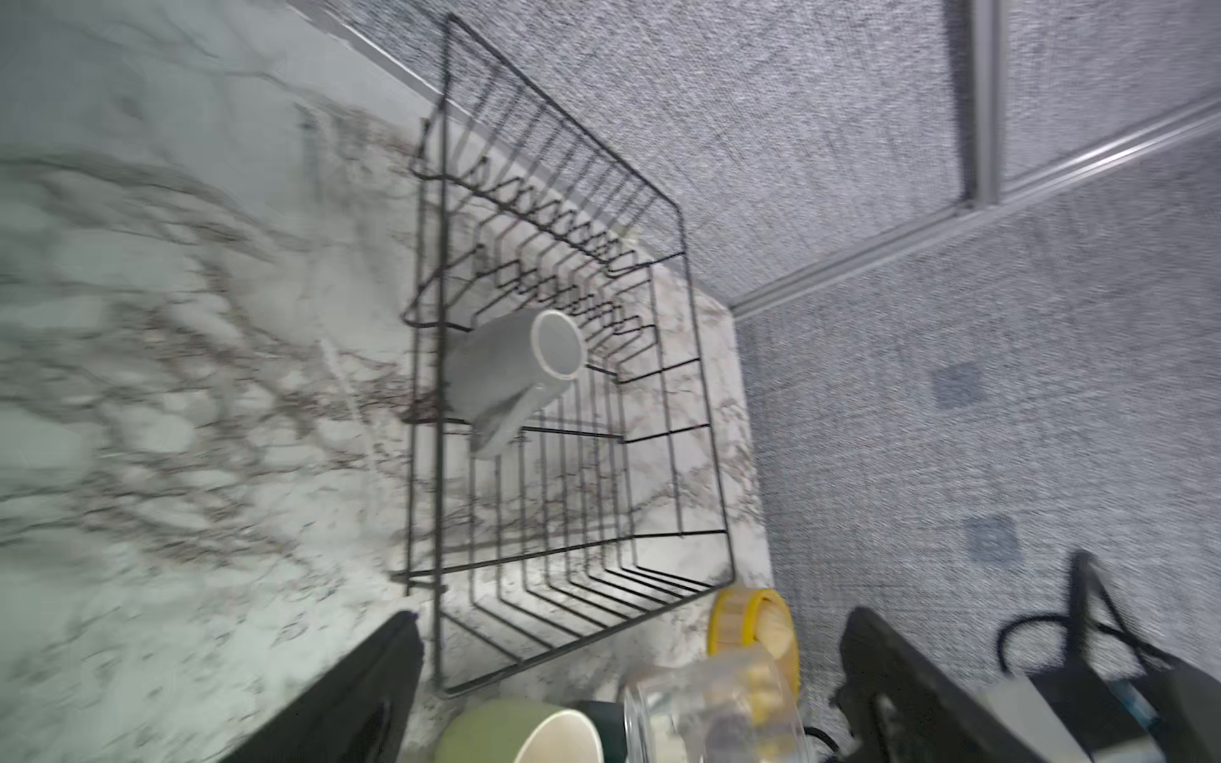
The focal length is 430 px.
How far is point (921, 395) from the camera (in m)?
0.747
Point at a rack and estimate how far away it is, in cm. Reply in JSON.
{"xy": [566, 538], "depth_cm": 43.8}
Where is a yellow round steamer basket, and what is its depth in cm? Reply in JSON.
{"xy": [752, 618], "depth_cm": 58.0}
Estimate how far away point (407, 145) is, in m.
0.405
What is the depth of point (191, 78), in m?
0.288
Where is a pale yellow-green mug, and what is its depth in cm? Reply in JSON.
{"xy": [506, 729], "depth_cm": 27.9}
